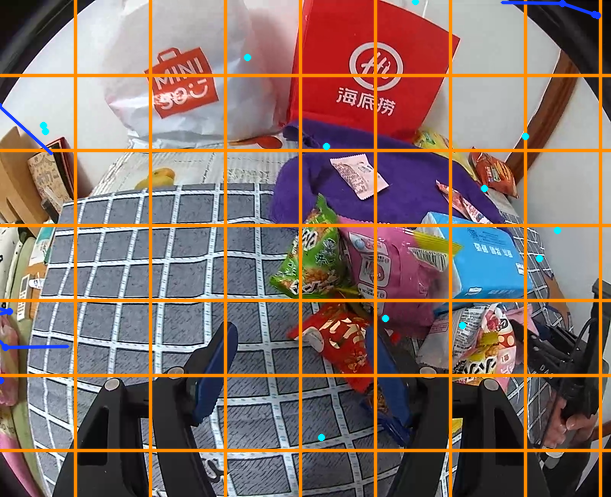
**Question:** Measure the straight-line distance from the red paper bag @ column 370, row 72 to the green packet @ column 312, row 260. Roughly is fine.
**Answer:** 308 mm.

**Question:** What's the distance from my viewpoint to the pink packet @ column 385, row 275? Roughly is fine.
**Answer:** 147 mm.

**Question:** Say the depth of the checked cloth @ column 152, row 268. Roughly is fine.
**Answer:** 176 mm.

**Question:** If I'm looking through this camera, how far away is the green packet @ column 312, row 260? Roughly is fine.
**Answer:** 158 mm.

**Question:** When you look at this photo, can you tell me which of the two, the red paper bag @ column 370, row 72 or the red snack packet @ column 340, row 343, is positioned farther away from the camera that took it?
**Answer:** The red paper bag.

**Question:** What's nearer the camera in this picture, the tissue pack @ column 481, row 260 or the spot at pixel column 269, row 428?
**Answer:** The spot at pixel column 269, row 428.

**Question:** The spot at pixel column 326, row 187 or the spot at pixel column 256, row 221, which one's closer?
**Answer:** The spot at pixel column 256, row 221.

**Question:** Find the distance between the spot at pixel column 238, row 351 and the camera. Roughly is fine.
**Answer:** 154 mm.

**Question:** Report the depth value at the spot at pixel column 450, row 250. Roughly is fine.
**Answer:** 163 mm.

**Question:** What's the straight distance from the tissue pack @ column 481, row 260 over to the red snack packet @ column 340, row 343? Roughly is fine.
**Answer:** 153 mm.

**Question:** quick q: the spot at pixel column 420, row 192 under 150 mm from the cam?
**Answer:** No.

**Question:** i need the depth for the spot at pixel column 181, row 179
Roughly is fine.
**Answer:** 248 mm.

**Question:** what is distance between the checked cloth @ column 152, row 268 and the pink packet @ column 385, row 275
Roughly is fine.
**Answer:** 187 mm.

